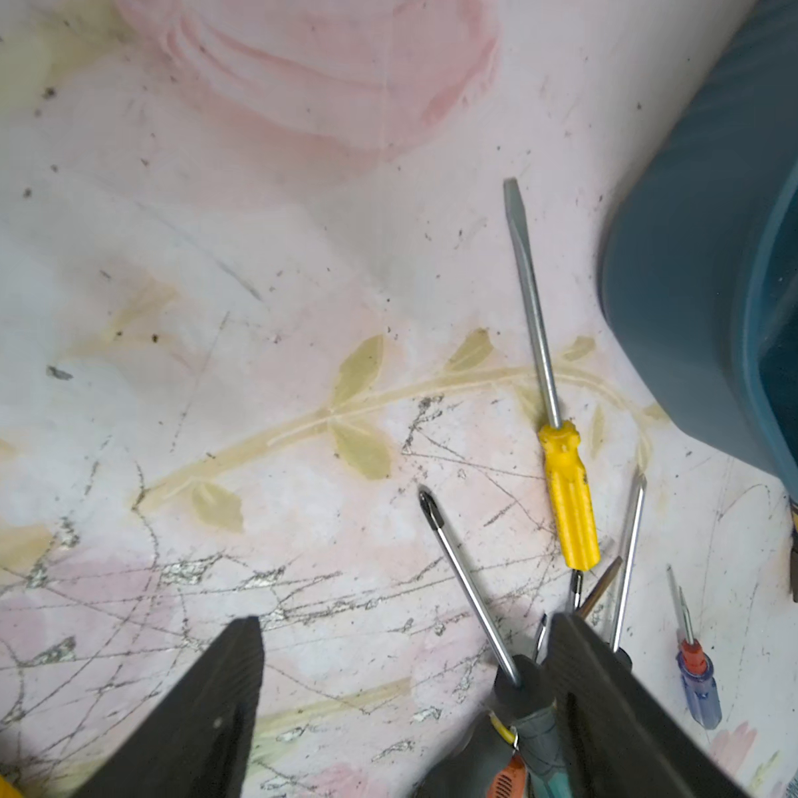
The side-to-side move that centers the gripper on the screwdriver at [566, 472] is 0.068 metres to the right.
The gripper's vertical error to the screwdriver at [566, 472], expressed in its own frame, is 0.026 metres down.
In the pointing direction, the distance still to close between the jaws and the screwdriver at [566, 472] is 0.091 metres.
